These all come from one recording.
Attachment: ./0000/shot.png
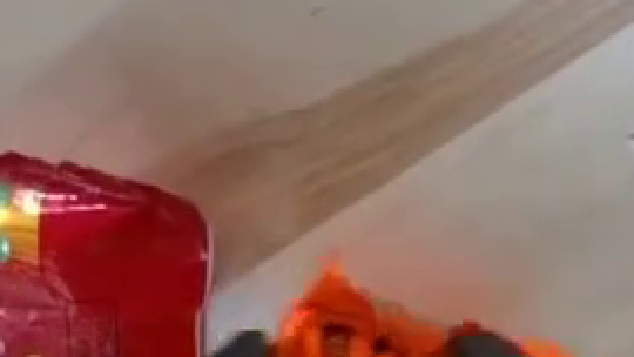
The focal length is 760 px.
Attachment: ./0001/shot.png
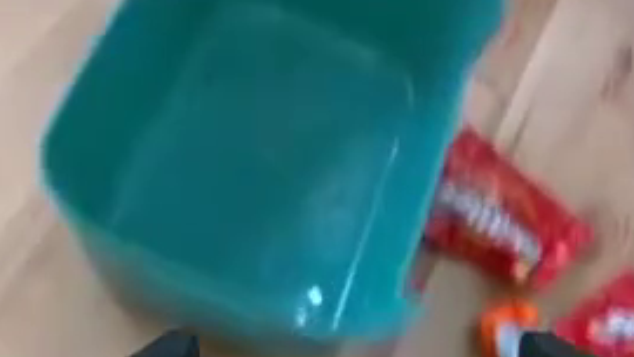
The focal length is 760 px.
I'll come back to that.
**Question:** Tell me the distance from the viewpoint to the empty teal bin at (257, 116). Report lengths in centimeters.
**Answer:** ~37.7 cm

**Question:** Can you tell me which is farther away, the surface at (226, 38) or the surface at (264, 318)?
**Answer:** the surface at (226, 38)

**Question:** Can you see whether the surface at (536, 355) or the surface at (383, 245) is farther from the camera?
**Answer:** the surface at (383, 245)

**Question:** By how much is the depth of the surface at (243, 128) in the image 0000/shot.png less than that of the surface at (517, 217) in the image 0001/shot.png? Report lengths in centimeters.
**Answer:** 26.4 cm

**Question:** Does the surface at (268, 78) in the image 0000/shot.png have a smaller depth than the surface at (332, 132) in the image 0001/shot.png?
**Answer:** yes

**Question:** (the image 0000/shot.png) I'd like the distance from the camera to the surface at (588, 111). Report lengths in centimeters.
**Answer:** ~10.8 cm

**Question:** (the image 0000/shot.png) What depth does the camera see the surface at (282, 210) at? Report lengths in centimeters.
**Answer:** ~11.3 cm

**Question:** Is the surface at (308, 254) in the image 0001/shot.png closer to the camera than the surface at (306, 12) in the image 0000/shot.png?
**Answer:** no

